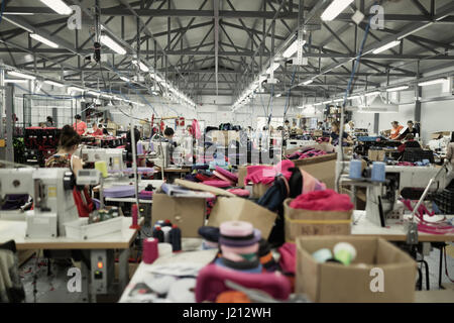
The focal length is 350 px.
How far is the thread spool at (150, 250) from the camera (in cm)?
183.4
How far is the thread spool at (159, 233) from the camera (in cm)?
205.1
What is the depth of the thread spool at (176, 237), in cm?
201.4
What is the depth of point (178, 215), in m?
2.295
